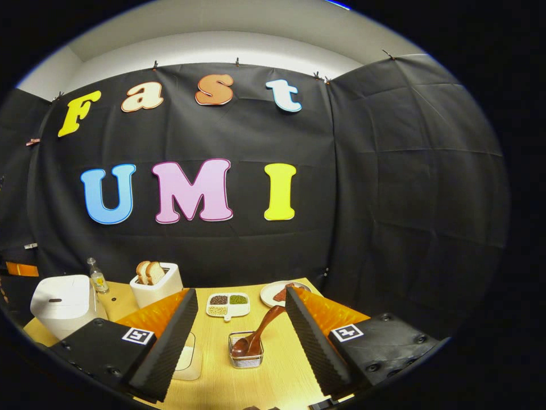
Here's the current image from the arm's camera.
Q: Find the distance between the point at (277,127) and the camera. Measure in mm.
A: 856
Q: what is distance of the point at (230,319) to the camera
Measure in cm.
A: 47.5
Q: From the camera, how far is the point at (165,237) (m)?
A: 0.700
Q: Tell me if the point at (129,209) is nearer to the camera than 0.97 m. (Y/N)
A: Y
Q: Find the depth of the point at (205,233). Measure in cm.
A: 76.2
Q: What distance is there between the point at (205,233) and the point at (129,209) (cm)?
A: 38.1
